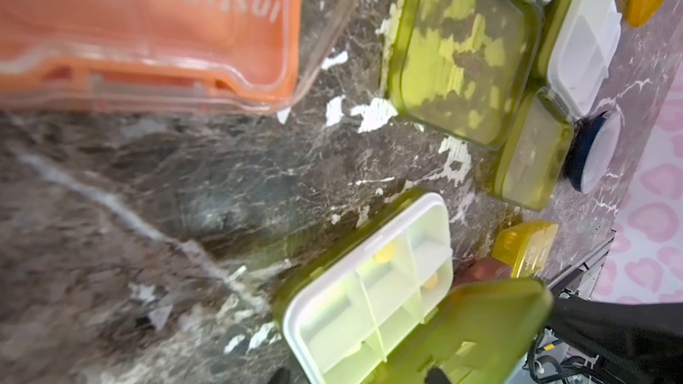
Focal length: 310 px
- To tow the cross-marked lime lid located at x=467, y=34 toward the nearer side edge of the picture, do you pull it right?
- Yes
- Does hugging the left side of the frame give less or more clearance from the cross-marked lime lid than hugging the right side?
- More
